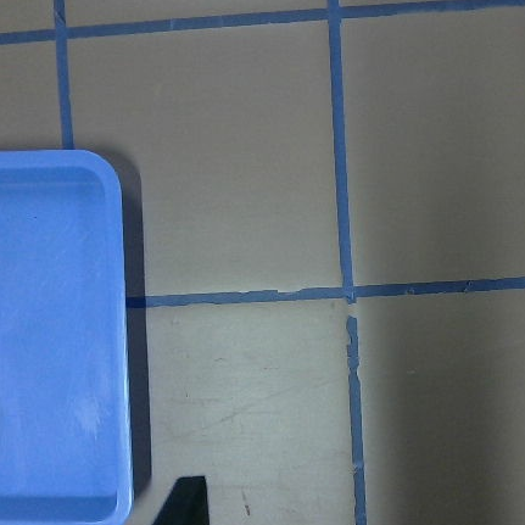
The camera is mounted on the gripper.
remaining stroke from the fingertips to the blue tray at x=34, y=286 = 34.7 cm
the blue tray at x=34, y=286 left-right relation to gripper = left
